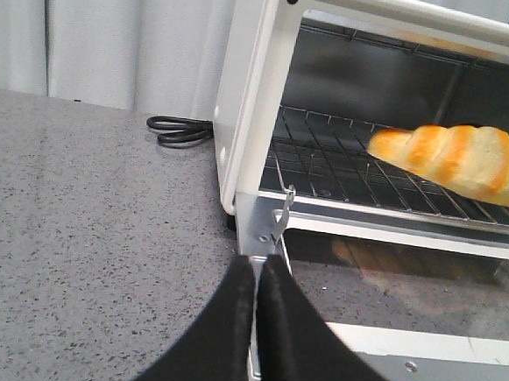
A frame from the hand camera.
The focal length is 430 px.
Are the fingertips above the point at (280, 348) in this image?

Yes.

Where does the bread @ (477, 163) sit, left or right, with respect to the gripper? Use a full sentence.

Compared with the jaws, the bread @ (477, 163) is off to the right.

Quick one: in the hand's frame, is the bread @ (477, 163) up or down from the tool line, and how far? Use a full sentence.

In the gripper frame, the vertical correction needed to align with the bread @ (477, 163) is 4.2 cm down.

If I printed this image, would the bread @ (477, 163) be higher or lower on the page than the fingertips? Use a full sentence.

In the image, the bread @ (477, 163) appears higher than the fingertips.

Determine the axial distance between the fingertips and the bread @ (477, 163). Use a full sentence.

Only counting the approach direction, the bread @ (477, 163) is forward of the fingertip plane by 20.5 cm.

